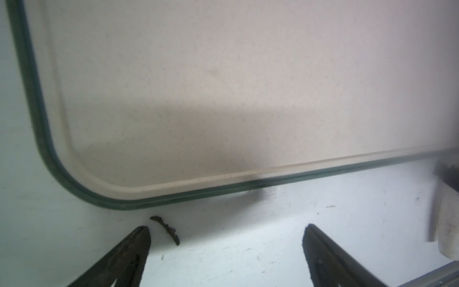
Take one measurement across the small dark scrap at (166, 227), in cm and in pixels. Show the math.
Real span ≈ 2.3 cm
Endpoints: (154, 215), (179, 240)
Span in the image = √((179 − 154)² + (240 − 215)²) = 35 px
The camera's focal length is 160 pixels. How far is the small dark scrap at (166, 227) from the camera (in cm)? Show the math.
Distance = focal length × real span / span in the image = 160 × 2.3 / 35 = 10.5 cm
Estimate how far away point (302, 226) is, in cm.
12.9
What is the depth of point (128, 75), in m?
0.081
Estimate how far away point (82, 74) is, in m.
0.076
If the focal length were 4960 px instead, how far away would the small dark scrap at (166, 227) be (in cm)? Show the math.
Distance = focal length × real span / span in the image = 4960 × 2.3 / 35 = 325.9 cm
